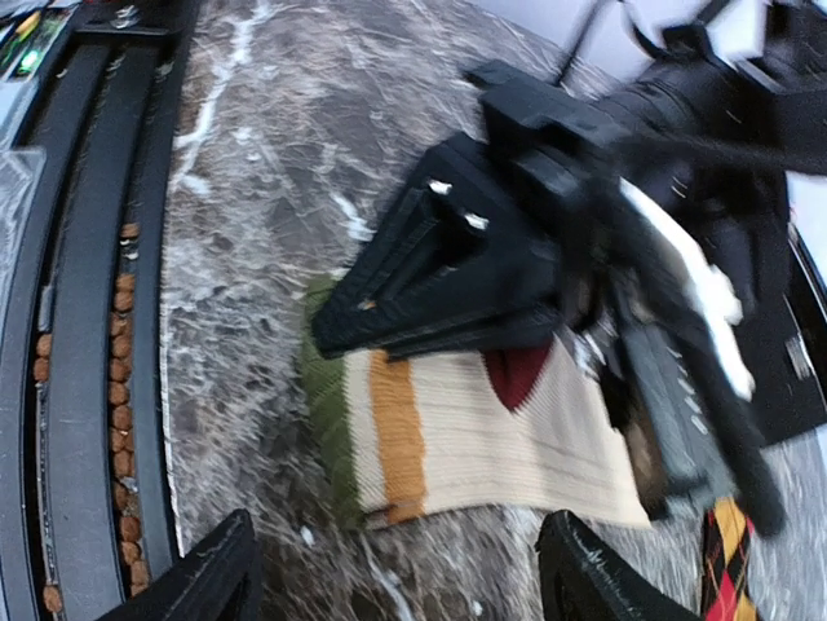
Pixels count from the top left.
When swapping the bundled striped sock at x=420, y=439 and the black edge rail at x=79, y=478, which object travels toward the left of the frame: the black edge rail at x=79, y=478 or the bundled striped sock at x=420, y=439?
the bundled striped sock

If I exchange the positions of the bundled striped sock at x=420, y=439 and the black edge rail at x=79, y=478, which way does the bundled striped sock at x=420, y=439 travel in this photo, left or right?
left

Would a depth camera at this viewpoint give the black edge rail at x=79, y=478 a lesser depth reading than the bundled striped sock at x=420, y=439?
yes

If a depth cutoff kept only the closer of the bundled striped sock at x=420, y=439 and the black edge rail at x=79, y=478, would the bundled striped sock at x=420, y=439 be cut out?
yes

